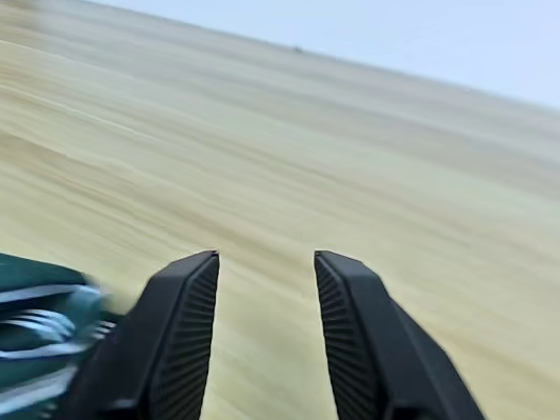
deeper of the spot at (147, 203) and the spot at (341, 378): the spot at (147, 203)
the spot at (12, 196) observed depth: 0.22 m
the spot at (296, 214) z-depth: 0.25 m
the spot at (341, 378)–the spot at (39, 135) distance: 0.34 m
